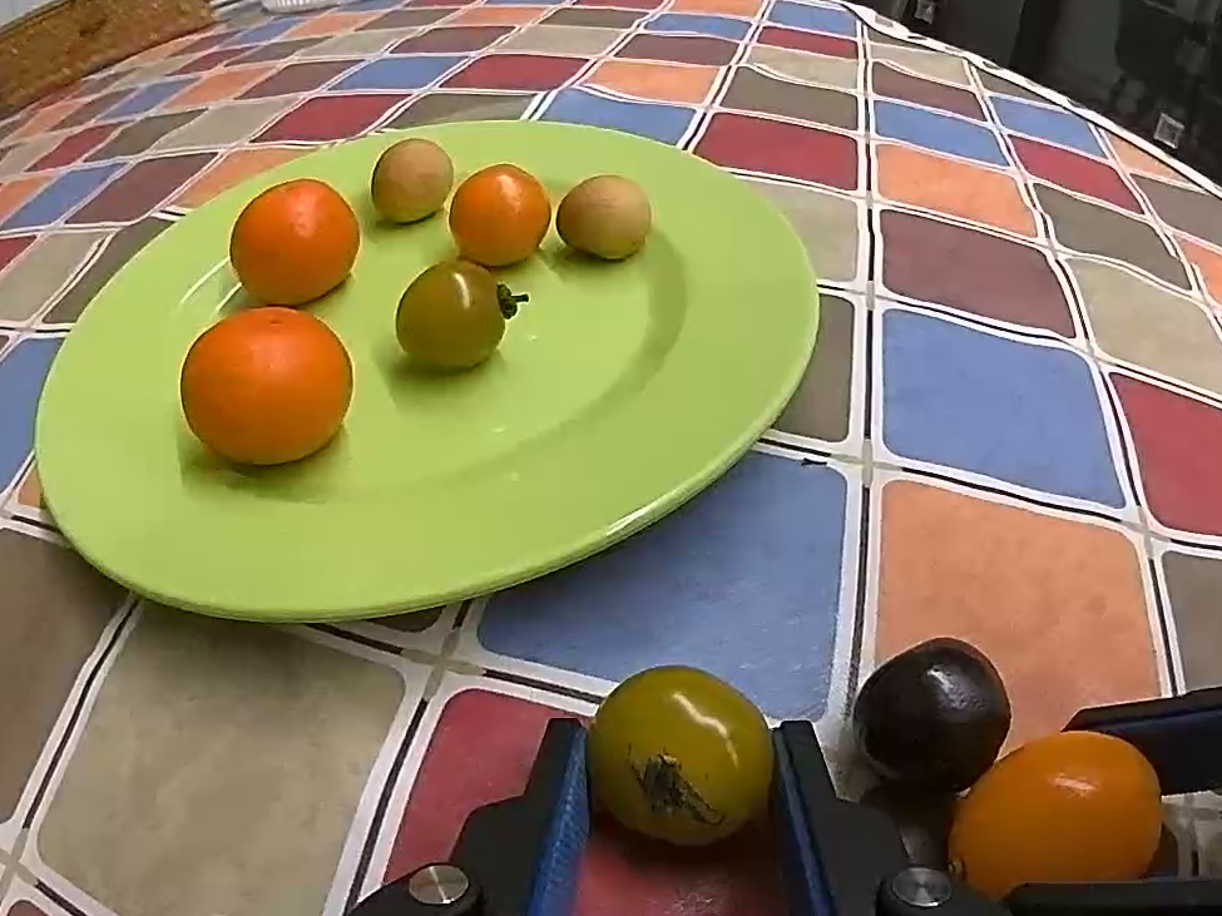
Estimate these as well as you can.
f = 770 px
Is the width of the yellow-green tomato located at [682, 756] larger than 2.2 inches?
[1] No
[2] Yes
1
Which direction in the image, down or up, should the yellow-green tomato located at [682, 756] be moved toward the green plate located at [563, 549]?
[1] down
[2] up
2
